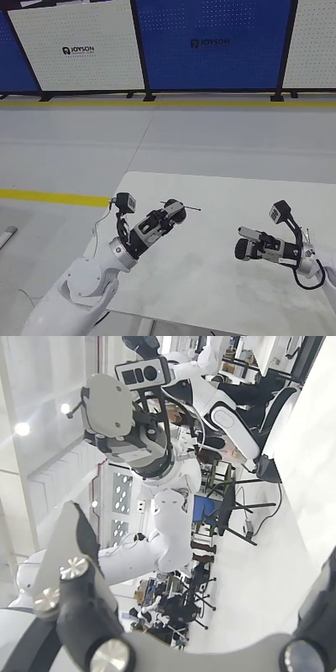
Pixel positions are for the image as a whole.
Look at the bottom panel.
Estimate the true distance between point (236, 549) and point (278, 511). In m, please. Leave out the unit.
1.36
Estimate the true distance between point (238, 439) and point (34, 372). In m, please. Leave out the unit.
3.87
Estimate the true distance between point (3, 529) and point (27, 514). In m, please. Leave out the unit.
0.45
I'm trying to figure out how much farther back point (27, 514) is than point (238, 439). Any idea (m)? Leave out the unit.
2.67
